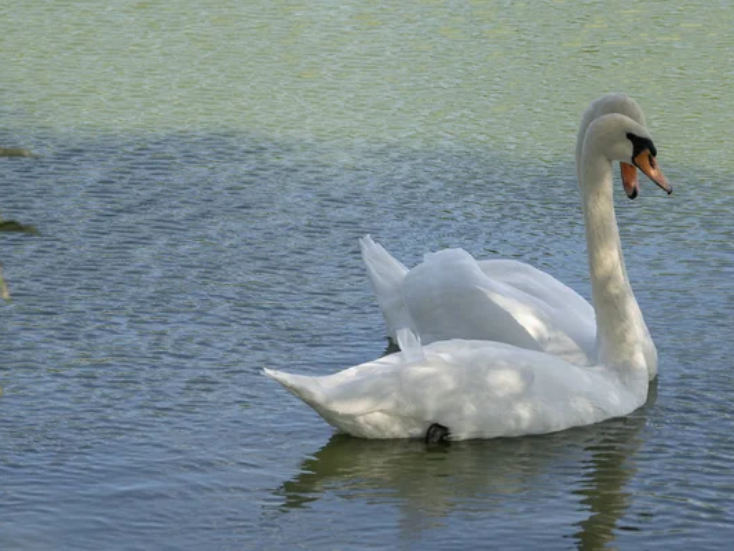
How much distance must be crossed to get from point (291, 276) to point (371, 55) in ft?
32.6

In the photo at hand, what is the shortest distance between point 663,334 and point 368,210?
383 cm

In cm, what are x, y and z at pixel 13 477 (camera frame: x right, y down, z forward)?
(-119, 68, 1076)

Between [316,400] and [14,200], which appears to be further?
[14,200]

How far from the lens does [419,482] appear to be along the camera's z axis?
1095 cm

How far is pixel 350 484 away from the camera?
10.9 m

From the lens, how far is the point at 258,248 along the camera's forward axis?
645 inches

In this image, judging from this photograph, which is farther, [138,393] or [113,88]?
[113,88]

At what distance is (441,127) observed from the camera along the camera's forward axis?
838 inches

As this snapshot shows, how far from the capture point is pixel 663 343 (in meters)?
14.0

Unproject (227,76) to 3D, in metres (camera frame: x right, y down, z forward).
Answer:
(-1.05, -1.51, 24.20)

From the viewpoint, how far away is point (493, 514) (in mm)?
10346

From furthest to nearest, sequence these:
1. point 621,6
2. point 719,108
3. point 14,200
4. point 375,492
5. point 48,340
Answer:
point 621,6, point 719,108, point 14,200, point 48,340, point 375,492

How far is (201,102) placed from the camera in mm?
22447

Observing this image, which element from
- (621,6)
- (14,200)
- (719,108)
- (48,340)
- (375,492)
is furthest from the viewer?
(621,6)

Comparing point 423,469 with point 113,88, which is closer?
point 423,469

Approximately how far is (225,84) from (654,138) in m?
4.08

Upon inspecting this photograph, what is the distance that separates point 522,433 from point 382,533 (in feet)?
6.17

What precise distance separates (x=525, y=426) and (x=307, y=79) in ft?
40.8

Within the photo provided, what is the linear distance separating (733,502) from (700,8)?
19.0 metres

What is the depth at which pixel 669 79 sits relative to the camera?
24.2m

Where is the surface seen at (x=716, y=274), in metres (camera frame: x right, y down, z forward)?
(1.70, 0.00, 15.52)

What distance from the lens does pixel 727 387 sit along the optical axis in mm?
12852
